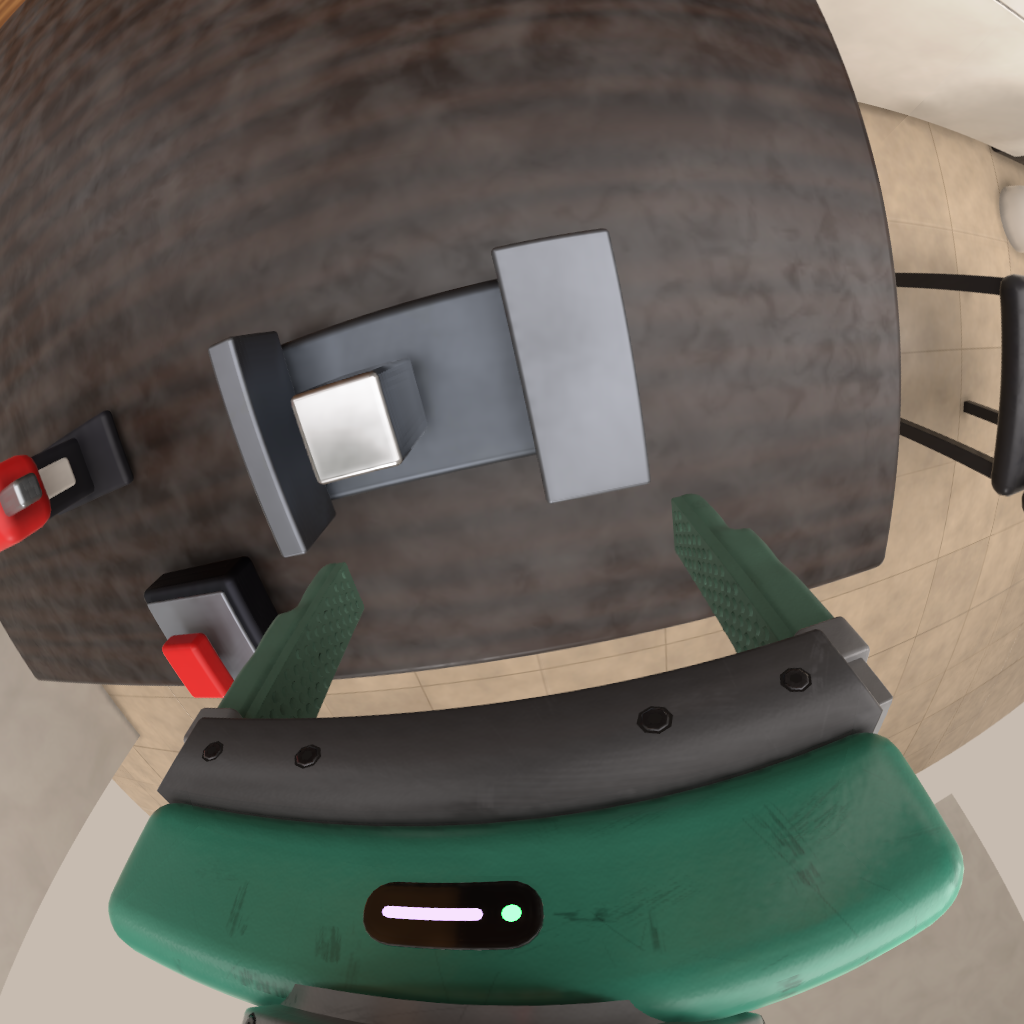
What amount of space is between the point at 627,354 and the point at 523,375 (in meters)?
0.05

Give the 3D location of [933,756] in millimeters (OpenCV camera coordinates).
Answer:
(2878, 1670, 1908)

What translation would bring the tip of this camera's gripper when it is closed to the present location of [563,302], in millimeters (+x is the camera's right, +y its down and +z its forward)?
(26, -118, 59)

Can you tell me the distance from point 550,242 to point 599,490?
0.437ft

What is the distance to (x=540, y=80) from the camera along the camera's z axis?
22.3cm

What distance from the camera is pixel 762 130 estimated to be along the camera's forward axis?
22.8 centimetres

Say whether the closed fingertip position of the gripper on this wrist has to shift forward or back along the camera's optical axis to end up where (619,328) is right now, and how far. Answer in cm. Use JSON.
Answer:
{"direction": "forward", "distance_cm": 6.4}

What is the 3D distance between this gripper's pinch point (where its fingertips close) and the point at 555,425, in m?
0.11

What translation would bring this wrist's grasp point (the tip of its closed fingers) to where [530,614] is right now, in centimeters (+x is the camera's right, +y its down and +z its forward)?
(1.7, 7.3, 24.1)

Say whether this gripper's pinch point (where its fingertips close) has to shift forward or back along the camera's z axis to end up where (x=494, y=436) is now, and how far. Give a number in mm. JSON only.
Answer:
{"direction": "forward", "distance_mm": 148}

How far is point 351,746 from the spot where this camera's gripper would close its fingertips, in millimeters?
97

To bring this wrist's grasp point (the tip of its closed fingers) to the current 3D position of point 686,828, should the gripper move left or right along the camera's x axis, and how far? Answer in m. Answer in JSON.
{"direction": "right", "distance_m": 0.019}

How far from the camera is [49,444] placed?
1.061ft

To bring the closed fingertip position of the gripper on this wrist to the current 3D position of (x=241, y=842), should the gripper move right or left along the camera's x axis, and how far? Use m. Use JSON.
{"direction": "left", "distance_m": 0.035}

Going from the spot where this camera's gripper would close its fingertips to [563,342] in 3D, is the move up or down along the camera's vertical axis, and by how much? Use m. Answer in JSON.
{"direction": "up", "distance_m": 0.099}

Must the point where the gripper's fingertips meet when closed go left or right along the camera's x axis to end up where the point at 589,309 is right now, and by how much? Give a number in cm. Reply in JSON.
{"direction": "right", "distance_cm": 3.9}

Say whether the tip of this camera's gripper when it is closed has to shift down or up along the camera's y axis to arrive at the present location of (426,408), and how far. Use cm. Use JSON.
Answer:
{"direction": "up", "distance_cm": 8.2}

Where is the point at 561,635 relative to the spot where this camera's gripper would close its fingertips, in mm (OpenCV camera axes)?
(45, 95, 250)

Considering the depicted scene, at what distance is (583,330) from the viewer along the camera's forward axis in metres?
0.22
